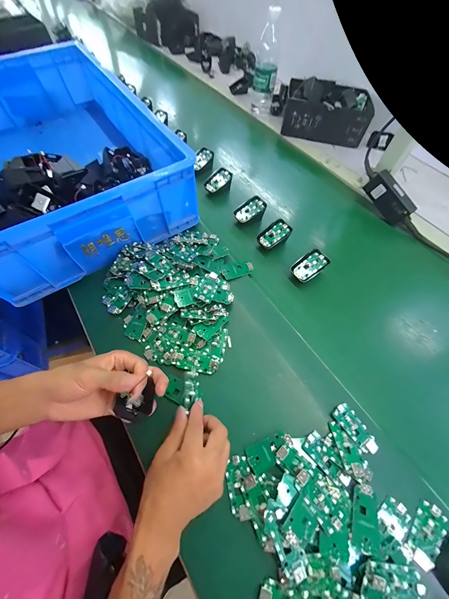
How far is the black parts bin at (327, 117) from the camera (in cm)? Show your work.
Edges: (285, 103), (371, 120)
Physical size ~ 26.6 cm
Size in pixels = sqrt((371 - 285)**2 + (120 - 103)**2) = 88 px
Focal length ~ 240 px
Depth = focal length * physical size / size in pixels = 240 * 26.6 / 88 = 72.5 cm
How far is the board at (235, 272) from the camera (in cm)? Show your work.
Edges: (221, 274), (252, 265)
Physical size ~ 6.3 cm
Size in pixels = sqrt((252 - 221)**2 + (274 - 265)**2) = 32 px
Depth = focal length * physical size / size in pixels = 240 * 6.3 / 32 = 47.2 cm
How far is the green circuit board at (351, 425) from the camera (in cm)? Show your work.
Edges: (336, 407), (376, 452)
Physical size ~ 8.5 cm
Size in pixels = sqrt((376 - 336)**2 + (452 - 407)**2) = 60 px
Depth = focal length * physical size / size in pixels = 240 * 8.5 / 60 = 34.0 cm
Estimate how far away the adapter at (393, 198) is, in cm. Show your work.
Edges: (372, 177), (405, 219)
Physical size ~ 12.1 cm
Size in pixels = sqrt((405 - 372)**2 + (219 - 177)**2) = 53 px
Depth = focal length * physical size / size in pixels = 240 * 12.1 / 53 = 54.8 cm
